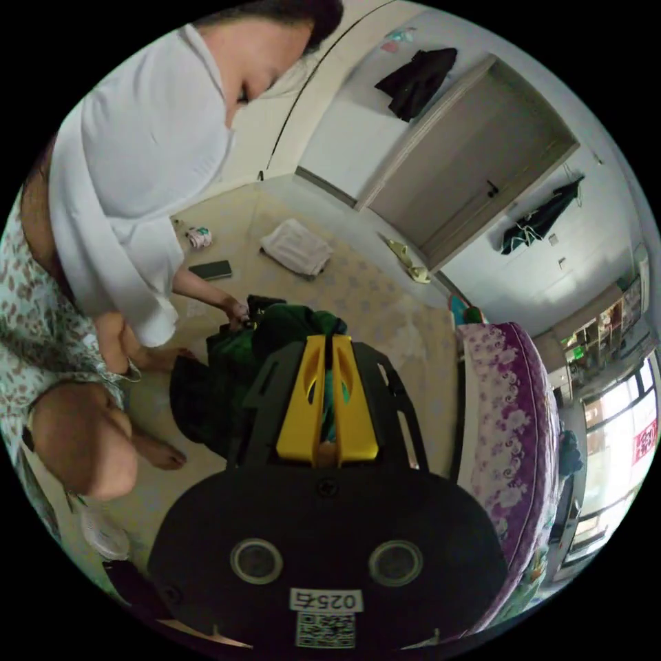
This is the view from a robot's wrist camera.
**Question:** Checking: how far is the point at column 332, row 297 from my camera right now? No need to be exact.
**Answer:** 1056 mm.

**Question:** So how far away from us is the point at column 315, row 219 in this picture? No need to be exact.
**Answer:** 1314 mm.

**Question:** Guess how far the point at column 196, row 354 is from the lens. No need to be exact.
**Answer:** 643 mm.

